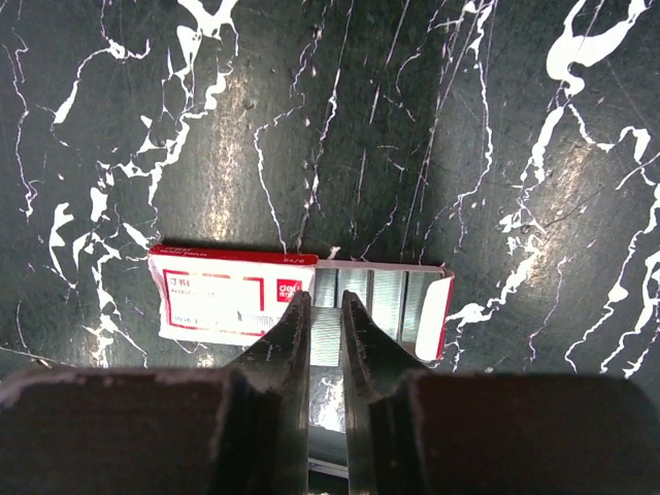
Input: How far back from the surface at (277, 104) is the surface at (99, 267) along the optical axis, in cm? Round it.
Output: 3 centimetres.
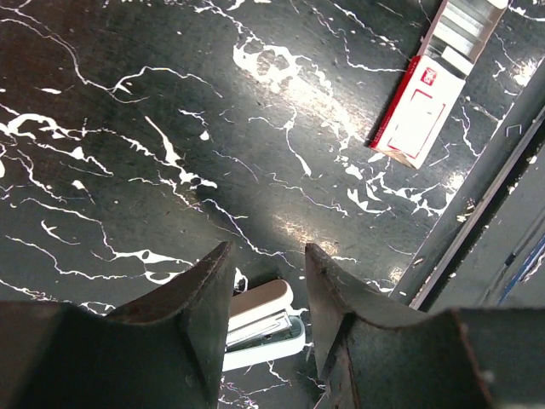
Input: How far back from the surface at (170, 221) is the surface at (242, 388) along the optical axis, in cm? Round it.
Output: 6 centimetres.
